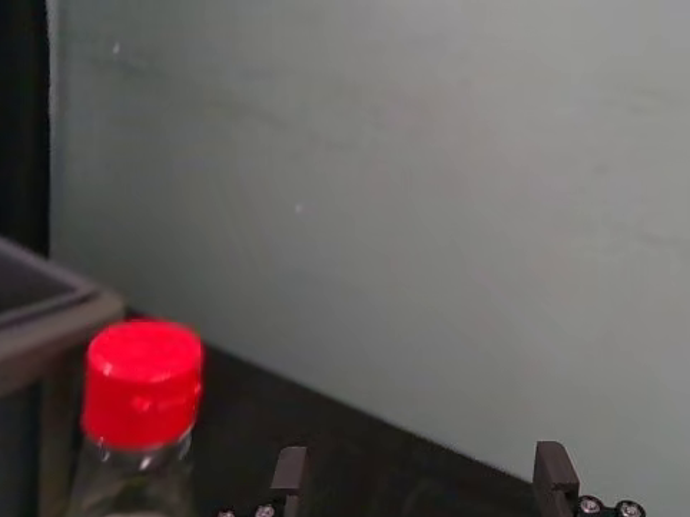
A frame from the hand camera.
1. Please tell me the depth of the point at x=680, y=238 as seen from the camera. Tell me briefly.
Maybe 22.8 inches.
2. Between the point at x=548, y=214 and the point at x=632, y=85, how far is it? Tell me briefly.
Estimated: 6.3 inches.
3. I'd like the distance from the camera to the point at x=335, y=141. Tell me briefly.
Approximately 28.1 inches.
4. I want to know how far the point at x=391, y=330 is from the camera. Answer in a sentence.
I'd estimate 29.5 inches.
